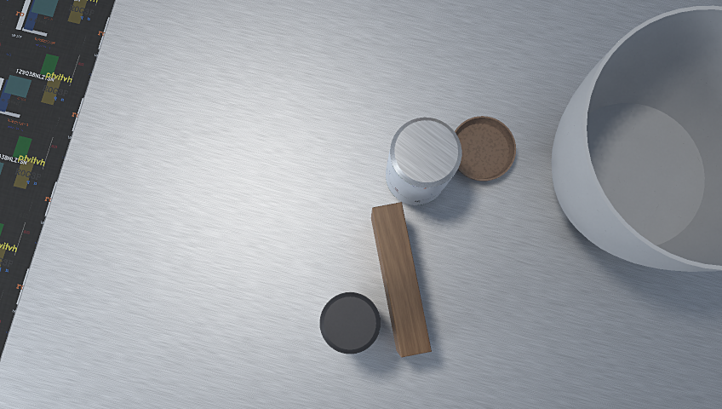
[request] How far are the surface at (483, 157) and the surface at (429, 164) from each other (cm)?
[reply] 14.1
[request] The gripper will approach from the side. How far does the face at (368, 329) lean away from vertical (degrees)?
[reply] 90
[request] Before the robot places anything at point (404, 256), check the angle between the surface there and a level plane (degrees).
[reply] 0
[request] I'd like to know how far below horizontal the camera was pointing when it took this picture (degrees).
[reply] 82
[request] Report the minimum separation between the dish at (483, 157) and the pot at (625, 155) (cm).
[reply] 3.8
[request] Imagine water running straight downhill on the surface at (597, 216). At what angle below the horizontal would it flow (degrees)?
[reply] 88
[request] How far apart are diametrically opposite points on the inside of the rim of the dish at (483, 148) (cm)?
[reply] 6.7
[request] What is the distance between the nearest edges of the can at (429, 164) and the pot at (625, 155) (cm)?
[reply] 9.0
